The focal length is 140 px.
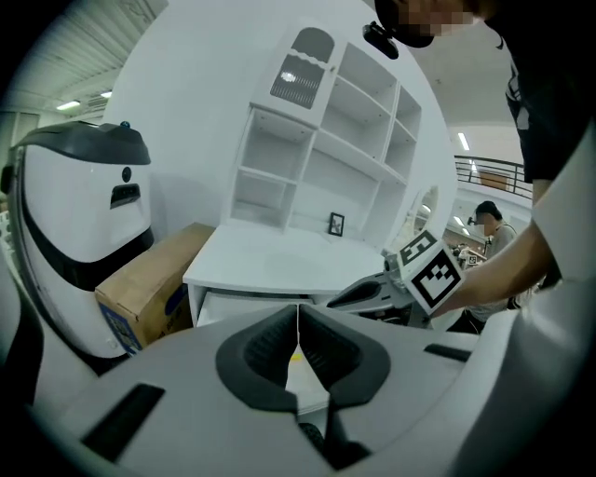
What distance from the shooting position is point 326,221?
1.010 metres

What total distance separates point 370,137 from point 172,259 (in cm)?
120.6

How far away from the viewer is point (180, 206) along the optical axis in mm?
688

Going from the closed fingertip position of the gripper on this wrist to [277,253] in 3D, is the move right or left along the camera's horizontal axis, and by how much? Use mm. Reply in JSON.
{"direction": "left", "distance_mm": 82}

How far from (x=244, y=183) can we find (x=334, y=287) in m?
0.718

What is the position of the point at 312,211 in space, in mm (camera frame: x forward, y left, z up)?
(951, -91, 163)

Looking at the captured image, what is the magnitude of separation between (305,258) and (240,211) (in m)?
0.500

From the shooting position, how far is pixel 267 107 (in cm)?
43.6

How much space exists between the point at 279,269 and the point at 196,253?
1.140 feet

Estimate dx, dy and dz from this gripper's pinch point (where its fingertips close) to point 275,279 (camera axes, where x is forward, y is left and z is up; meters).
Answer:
(0.233, 0.068, -0.056)

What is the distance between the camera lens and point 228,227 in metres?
0.565

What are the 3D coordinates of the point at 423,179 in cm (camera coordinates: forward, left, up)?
(120.8, -138.1, 63.0)

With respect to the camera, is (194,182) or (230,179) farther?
(194,182)

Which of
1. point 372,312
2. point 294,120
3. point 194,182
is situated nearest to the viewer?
point 372,312

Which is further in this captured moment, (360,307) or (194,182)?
(194,182)

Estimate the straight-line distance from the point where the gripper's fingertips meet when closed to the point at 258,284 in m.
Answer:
0.226

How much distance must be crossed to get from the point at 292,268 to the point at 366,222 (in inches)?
37.20

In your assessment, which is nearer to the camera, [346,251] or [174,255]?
[174,255]

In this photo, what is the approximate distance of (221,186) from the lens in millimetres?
731

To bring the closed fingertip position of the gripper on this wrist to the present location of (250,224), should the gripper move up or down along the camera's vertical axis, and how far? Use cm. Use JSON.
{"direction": "up", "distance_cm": 10.7}

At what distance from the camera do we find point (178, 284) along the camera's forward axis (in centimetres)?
35.1

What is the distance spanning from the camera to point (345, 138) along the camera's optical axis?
81.2cm

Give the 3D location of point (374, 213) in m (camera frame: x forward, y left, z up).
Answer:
(1.054, -0.611, 0.178)

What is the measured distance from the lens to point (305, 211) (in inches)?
36.85

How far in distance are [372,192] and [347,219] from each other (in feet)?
1.043

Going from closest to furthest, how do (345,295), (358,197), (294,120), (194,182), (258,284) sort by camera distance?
(345,295) → (258,284) → (294,120) → (194,182) → (358,197)

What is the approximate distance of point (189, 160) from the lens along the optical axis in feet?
2.051
